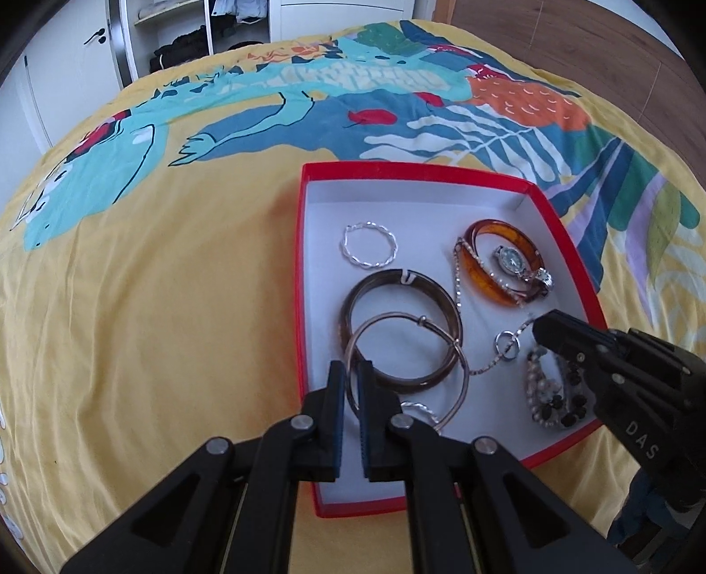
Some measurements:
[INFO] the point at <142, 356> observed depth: 134 millimeters
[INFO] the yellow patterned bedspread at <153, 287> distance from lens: 158 millimeters
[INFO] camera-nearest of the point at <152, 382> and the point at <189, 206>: the point at <152, 382>
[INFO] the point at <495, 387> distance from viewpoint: 144 millimeters
